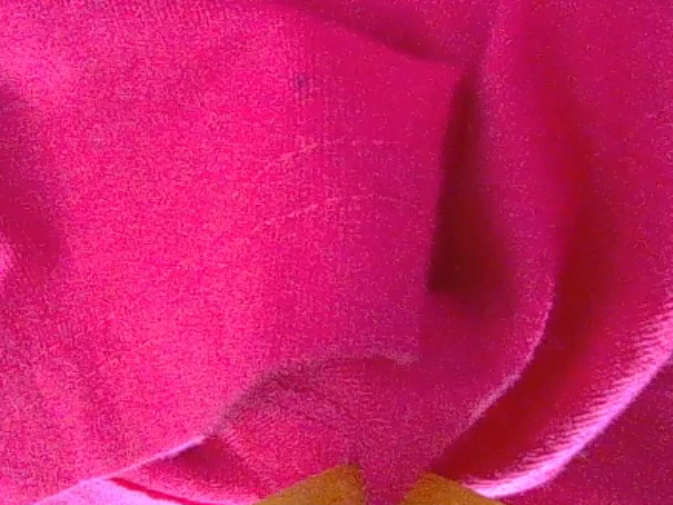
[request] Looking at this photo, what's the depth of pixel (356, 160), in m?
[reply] The camera is 0.088 meters from pixel (356, 160).
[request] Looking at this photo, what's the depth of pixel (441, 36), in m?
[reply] The camera is 0.087 meters from pixel (441, 36).
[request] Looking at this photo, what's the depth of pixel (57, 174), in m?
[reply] The camera is 0.107 meters from pixel (57, 174).
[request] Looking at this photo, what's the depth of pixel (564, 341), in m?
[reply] The camera is 0.090 meters from pixel (564, 341).
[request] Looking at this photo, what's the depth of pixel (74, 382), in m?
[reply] The camera is 0.112 meters from pixel (74, 382).
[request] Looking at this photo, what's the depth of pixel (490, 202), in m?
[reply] The camera is 0.088 meters from pixel (490, 202).
